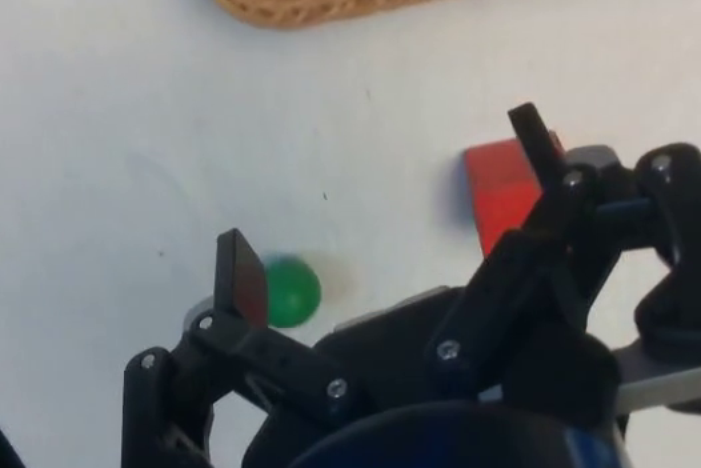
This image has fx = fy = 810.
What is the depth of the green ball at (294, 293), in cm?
50.5
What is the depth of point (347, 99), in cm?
44.5
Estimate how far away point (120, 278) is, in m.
0.53
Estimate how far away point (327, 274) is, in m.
0.52
